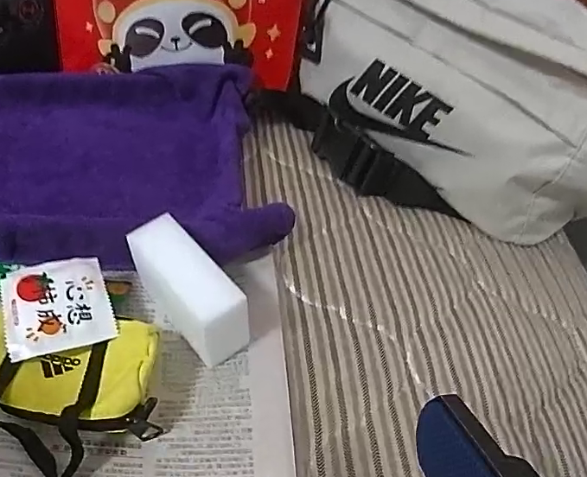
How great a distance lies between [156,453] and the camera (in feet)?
0.843

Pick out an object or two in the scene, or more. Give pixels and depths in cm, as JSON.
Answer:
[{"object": "yellow pouch", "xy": [78, 365], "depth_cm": 26.7}, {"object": "purple towel", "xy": [52, 166], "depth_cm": 40.5}, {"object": "white sponge block", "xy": [190, 287], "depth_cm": 27.6}, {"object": "bed", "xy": [441, 330], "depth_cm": 35.1}, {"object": "small printed packet", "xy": [56, 313], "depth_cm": 27.4}]

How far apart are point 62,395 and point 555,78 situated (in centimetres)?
37.8

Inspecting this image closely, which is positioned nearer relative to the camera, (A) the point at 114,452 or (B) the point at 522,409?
(A) the point at 114,452

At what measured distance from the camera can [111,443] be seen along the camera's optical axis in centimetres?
25.6

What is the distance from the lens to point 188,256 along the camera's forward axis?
290mm

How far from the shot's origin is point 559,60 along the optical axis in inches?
12.63

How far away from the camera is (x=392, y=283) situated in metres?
0.375

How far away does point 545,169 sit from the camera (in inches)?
14.29

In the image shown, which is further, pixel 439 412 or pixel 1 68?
pixel 1 68

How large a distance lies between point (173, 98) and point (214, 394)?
29.6 centimetres

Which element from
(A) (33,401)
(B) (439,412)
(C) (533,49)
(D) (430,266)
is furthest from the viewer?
(D) (430,266)

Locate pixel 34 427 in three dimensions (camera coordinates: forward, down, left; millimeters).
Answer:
(249, 104, 137)

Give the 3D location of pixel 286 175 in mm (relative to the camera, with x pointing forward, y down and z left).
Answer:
(449, -53, 5)

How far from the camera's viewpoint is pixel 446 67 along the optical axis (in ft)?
1.278

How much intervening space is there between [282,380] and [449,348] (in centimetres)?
12.0

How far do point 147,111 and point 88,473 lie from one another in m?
0.339

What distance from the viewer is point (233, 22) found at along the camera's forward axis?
0.454m
